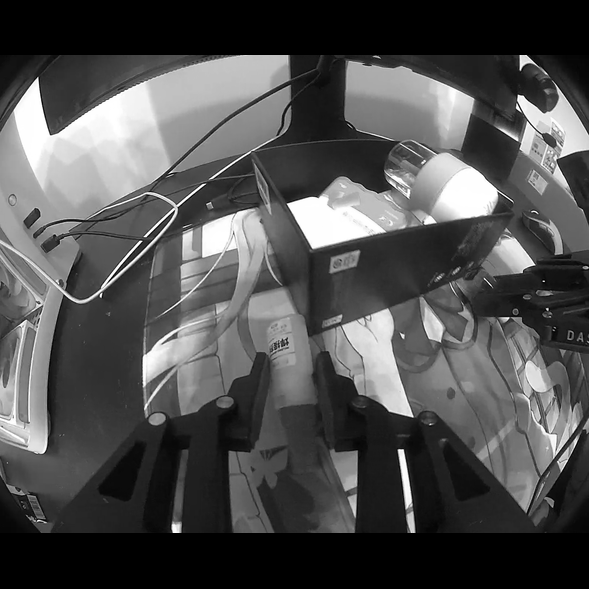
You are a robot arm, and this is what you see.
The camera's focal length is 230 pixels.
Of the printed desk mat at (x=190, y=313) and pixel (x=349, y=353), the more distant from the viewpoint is the printed desk mat at (x=190, y=313).
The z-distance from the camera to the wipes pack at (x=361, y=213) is 15.8 centimetres.
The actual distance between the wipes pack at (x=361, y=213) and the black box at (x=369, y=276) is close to 7.8 centimetres.
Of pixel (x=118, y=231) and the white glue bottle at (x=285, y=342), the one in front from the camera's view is the white glue bottle at (x=285, y=342).
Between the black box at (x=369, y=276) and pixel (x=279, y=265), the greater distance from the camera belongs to pixel (x=279, y=265).
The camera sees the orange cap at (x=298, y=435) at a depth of 9.7 centimetres.
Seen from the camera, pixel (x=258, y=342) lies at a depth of 13.9 centimetres.
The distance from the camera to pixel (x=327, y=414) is 7.6 centimetres.
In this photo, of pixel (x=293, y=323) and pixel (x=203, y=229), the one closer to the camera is pixel (x=293, y=323).
